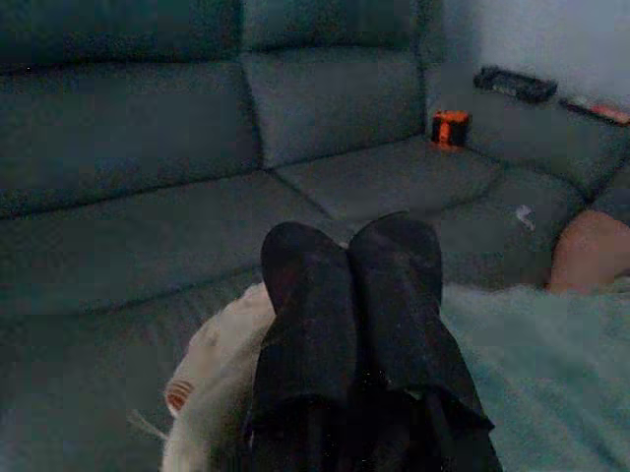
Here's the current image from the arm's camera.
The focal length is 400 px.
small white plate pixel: Not found
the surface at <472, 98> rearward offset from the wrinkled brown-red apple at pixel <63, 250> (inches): Not in this picture
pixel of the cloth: <217, 375>
